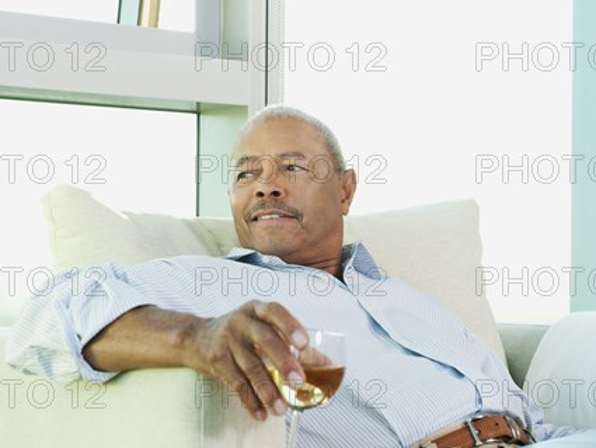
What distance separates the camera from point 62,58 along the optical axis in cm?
279

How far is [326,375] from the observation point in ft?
4.25

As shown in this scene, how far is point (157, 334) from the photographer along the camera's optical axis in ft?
4.59

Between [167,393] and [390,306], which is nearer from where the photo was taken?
[167,393]

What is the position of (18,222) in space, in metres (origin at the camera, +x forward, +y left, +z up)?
(2.91, 0.65, 0.00)

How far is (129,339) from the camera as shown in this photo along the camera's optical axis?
4.66 ft

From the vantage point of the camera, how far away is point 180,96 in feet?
9.70

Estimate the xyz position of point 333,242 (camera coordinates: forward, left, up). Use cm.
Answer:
(225, -6, -3)

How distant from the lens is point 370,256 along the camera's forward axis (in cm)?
223

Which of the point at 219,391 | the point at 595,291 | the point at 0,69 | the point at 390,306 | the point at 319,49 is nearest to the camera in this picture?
the point at 219,391

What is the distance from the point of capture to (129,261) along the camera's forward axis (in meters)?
1.99

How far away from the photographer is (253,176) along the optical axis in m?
2.20

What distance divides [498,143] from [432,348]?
1818 mm

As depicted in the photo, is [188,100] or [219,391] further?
[188,100]

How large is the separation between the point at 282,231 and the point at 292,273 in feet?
0.51

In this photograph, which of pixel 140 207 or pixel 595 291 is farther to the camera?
pixel 595 291

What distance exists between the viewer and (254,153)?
220cm

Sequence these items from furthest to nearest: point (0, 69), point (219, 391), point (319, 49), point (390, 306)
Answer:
point (319, 49) > point (0, 69) > point (390, 306) > point (219, 391)

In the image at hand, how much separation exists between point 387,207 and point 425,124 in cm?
30

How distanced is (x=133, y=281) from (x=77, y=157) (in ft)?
4.73

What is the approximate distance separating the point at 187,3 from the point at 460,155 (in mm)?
949

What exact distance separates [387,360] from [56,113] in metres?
1.37

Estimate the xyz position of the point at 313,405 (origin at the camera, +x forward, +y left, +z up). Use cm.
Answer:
(132, -2, -19)
